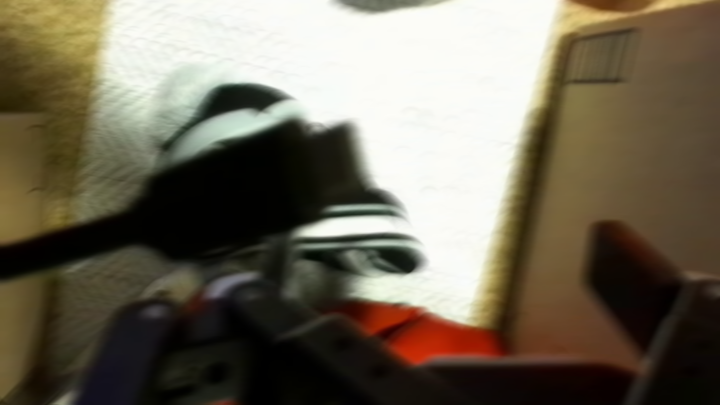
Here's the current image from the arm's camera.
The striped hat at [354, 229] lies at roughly 42.3cm from the camera.
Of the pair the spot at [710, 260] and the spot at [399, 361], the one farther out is the spot at [710, 260].
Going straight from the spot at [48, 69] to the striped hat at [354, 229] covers 27.7cm.
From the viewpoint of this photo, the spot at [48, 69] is 42.1cm away.
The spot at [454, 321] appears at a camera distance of 50.6cm.
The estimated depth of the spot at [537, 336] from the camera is 45.2cm.
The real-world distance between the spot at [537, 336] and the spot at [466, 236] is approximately 10.2cm.
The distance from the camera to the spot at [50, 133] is 43.1cm.
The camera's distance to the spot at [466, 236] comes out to 49.0cm.
